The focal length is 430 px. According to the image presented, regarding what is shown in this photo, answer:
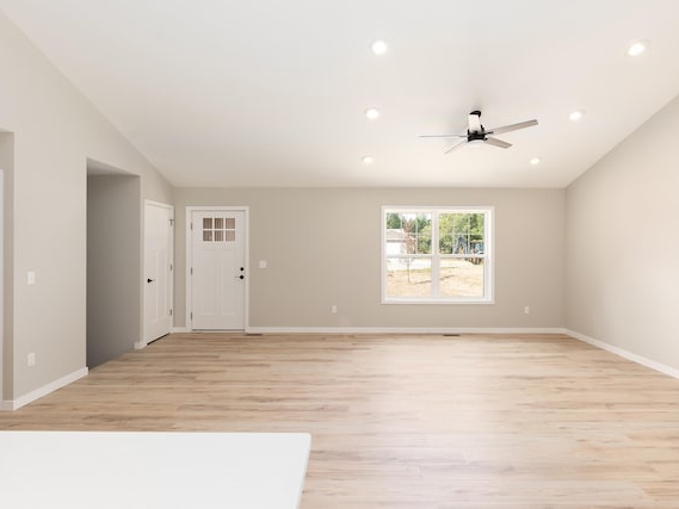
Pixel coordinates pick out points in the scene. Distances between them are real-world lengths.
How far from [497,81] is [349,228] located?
10.8 ft

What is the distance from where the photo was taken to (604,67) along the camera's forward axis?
403 cm

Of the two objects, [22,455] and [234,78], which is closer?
[22,455]

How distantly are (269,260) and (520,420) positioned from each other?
4.56m

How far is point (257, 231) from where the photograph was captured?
6.96 meters

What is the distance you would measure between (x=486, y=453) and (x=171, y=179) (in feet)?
19.0

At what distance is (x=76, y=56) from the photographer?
12.9 feet

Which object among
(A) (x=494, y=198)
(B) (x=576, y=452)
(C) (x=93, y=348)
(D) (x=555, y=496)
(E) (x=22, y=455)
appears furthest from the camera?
(A) (x=494, y=198)

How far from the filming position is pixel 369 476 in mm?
2518

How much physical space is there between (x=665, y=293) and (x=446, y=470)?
3.68m

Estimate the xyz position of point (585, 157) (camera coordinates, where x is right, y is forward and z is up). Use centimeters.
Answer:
(335, 592, 132)

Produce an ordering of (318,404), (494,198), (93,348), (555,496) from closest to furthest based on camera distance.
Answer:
(555,496)
(318,404)
(93,348)
(494,198)

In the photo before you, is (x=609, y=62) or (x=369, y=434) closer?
(x=369, y=434)

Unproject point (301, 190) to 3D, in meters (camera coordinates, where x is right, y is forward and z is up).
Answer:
(-0.62, 6.98, 1.04)

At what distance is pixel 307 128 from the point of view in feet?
17.0

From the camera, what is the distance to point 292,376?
15.0 ft

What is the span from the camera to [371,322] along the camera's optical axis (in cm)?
694

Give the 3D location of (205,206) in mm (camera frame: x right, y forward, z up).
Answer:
(-2158, 6975, 770)

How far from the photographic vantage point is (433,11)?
11.1 feet

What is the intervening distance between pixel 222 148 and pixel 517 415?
4588 mm

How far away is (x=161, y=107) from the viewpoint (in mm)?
4738

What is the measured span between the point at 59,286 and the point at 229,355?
82.1 inches

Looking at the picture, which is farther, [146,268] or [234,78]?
[146,268]
